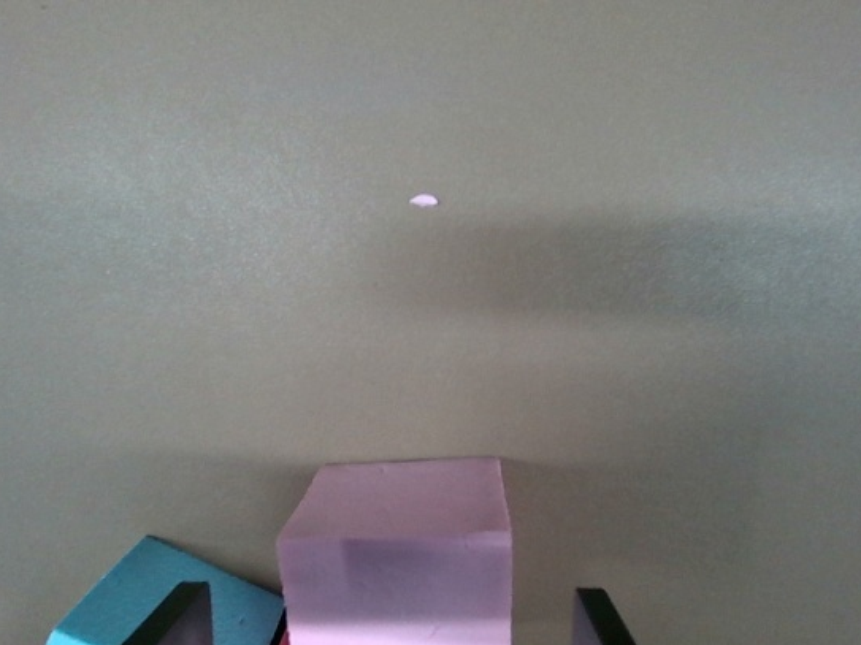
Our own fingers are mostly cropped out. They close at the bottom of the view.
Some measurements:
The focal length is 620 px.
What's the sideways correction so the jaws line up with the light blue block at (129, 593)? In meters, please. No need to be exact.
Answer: Left by 0.09 meters.
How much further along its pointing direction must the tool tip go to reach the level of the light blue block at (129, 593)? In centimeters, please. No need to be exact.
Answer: 3 centimeters.
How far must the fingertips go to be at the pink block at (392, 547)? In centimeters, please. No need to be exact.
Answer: 2 centimeters.
